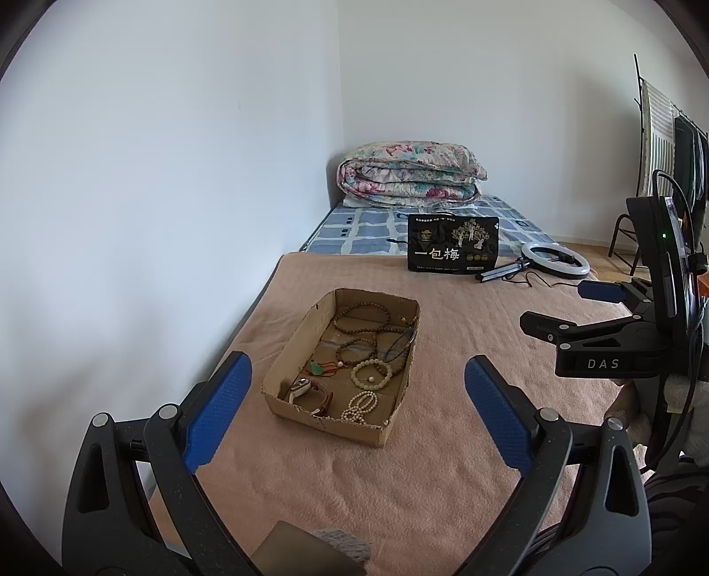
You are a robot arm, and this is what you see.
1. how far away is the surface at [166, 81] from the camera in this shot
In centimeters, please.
It's 24.5cm away.
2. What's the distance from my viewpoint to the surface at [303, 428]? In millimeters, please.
The camera is 323mm from the surface at [303, 428].
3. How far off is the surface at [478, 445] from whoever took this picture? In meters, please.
I'd estimate 0.278m.
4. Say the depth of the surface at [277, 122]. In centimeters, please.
Roughly 65.7cm from the viewpoint.
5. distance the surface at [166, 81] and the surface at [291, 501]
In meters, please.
Approximately 0.580m.
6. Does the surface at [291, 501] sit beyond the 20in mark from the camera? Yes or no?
No.
